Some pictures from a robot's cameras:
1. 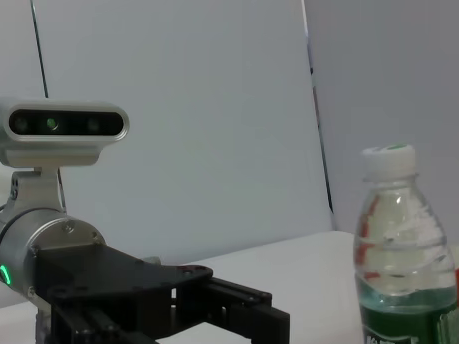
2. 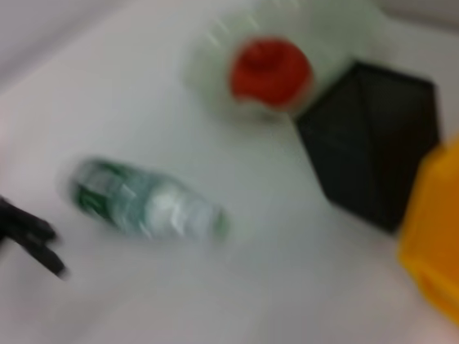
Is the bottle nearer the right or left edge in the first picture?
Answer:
right
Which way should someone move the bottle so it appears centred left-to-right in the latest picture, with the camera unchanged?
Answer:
right
